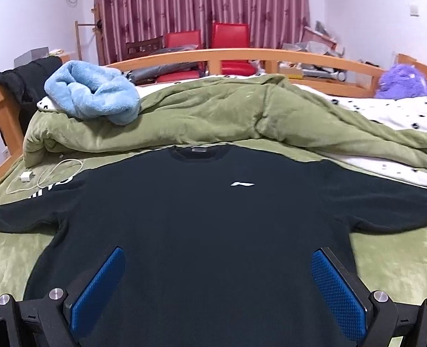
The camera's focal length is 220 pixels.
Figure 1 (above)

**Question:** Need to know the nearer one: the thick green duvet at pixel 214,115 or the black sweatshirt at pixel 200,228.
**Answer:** The black sweatshirt

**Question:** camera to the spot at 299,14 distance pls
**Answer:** 181.8 cm

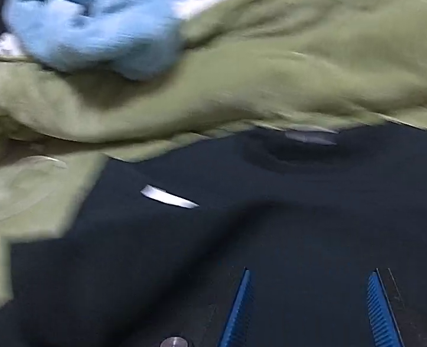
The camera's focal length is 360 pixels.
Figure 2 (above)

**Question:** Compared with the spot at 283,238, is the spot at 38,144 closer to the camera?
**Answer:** No

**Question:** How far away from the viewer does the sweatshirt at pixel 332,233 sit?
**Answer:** 27.2 cm

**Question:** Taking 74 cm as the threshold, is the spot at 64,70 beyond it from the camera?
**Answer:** No

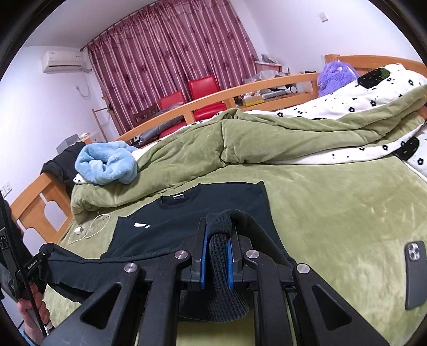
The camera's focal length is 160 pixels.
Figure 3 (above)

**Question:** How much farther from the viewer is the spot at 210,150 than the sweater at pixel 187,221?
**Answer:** 20.2 cm

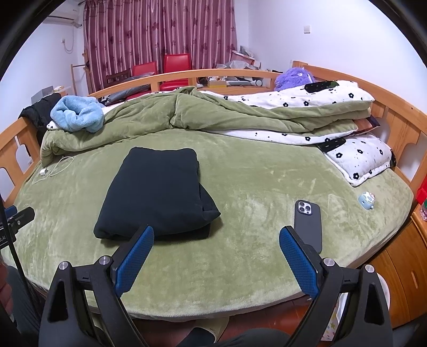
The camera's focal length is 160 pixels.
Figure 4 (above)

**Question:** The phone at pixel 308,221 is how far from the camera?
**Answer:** 34.4 cm

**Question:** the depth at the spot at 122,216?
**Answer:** 28.4 cm

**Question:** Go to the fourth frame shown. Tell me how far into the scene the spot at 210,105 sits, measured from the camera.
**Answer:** 71.0 cm

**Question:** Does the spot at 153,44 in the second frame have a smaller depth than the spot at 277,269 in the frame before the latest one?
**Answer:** No

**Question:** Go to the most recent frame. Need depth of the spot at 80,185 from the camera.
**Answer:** 46.4 cm

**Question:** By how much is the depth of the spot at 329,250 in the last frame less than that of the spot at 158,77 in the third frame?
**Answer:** 160.7 cm

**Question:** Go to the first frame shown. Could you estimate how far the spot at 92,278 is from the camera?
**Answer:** 7.6 cm

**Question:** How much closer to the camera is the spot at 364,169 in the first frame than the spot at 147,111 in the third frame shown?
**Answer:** 156.8 cm

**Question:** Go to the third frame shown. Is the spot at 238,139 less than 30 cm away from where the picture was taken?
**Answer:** No

